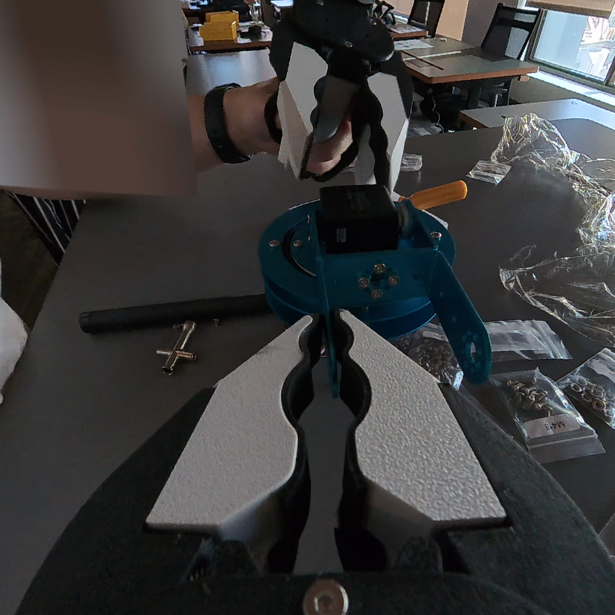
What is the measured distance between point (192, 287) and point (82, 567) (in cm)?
29.0

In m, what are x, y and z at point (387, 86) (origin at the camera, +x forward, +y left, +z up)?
(0.269, -0.056, 0.148)

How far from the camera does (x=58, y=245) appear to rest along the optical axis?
4.218 feet

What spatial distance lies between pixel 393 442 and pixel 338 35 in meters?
0.289

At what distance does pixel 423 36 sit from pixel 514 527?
437.0 cm

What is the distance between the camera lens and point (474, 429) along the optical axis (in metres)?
0.077

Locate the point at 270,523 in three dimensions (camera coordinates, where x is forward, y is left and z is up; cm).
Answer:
(6.6, 0.7, -4.1)

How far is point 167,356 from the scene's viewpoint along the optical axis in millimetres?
271

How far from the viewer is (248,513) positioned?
0.063 m

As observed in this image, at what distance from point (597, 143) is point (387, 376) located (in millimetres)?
648

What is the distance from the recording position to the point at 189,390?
248 mm

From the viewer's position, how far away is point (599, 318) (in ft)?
0.881

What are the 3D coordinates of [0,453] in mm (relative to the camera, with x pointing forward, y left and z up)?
(221, 179, -89)

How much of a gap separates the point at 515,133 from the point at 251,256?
36.5cm

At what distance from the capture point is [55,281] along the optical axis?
35.3 cm

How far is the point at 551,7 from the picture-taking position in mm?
3760

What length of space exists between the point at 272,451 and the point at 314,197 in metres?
0.408

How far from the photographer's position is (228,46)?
3367 mm
